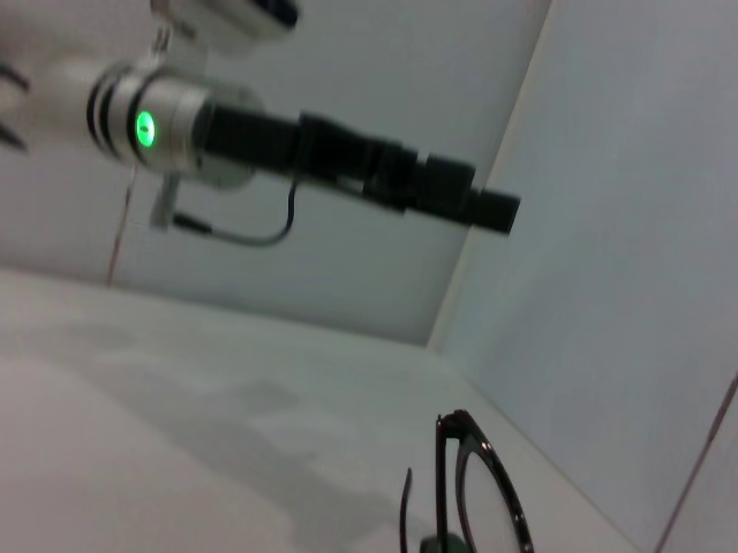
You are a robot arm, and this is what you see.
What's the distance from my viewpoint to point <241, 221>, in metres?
Looks like 0.737 m.
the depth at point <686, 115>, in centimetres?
Somewhere near 60.5 cm.
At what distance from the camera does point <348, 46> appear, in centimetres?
Roughly 72.3 cm.
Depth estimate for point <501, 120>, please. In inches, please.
About 33.0 in.
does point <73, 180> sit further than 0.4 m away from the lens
Yes.
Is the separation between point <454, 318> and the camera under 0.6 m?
No.
